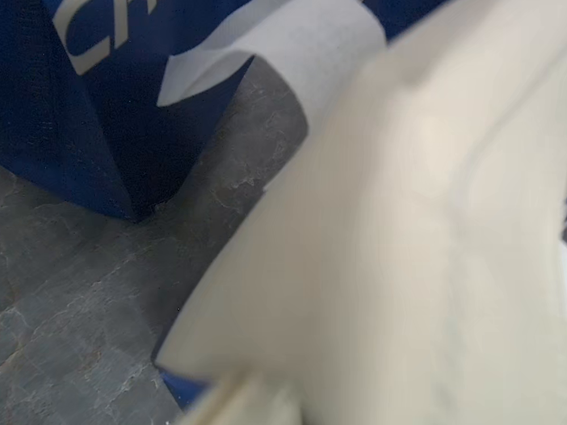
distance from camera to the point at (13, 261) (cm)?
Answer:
24.8 centimeters
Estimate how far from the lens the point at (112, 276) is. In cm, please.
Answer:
26.0 centimeters
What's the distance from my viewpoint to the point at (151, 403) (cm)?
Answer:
24.3 centimeters
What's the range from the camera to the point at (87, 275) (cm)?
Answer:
25.6 centimeters
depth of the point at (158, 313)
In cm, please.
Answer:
26.1 centimeters
